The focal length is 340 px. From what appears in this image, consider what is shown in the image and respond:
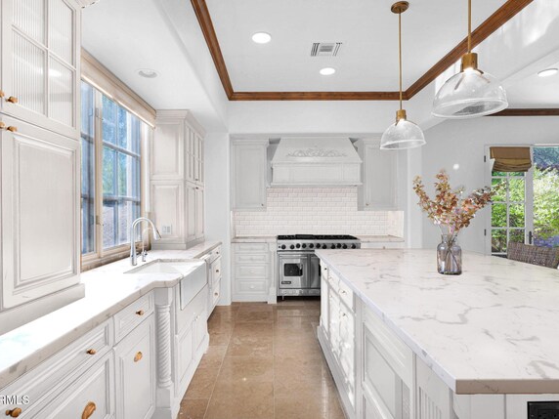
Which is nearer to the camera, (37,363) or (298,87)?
(37,363)

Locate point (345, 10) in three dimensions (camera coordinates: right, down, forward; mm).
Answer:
(523, -1584, 2691)

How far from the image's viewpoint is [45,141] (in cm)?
134

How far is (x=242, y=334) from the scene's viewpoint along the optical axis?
3627 mm

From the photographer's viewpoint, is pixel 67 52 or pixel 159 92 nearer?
pixel 67 52

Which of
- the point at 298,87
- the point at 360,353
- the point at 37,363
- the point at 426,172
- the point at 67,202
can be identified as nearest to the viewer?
the point at 37,363

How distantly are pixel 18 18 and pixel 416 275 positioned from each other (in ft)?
7.33

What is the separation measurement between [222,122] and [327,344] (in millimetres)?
2872

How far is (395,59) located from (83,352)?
12.2 ft

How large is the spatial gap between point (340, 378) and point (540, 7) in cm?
301

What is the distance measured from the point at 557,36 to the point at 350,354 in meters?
2.56

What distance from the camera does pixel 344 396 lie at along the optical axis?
2.28 m

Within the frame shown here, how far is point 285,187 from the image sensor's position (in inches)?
211

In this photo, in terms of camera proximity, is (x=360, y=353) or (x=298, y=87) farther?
(x=298, y=87)

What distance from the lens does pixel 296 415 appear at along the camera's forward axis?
220 cm

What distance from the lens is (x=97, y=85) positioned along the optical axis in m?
2.55

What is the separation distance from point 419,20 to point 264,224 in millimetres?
3562

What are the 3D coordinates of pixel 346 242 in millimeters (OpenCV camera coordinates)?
(980, 487, 4970)

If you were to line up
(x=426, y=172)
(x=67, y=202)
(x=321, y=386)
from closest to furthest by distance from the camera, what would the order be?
(x=67, y=202) < (x=321, y=386) < (x=426, y=172)

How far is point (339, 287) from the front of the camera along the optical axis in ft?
8.16

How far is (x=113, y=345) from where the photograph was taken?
1.52 meters

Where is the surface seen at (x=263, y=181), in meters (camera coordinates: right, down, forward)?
(-0.25, -0.43, 5.09)

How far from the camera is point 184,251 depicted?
3598 mm
